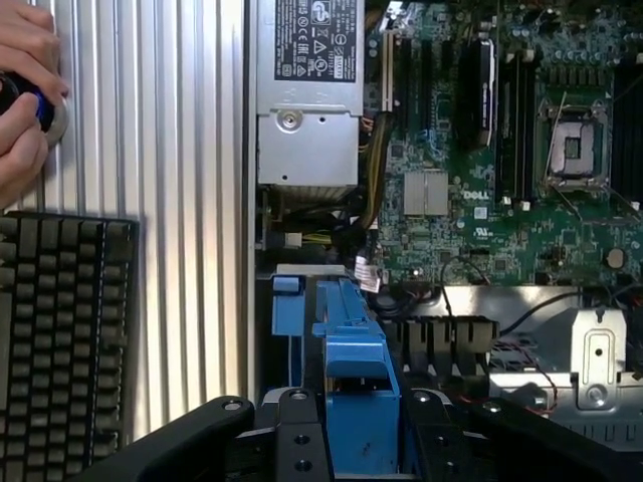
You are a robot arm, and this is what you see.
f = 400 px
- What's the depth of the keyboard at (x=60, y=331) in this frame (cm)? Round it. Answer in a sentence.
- The depth of the keyboard at (x=60, y=331) is 38 cm.
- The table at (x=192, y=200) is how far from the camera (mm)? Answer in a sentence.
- In this image, the depth of the table at (x=192, y=200) is roughly 416 mm.
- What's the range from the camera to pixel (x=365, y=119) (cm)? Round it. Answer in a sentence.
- The estimated depth of pixel (x=365, y=119) from the camera is 36 cm.
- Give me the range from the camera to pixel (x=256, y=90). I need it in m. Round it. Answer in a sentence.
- Measured from the camera, pixel (x=256, y=90) is 0.24 m away.
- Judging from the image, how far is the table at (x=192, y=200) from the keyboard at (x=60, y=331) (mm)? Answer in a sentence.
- The keyboard at (x=60, y=331) lies at a distance from the table at (x=192, y=200) of about 179 mm.
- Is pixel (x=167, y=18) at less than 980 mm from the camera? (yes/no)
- yes
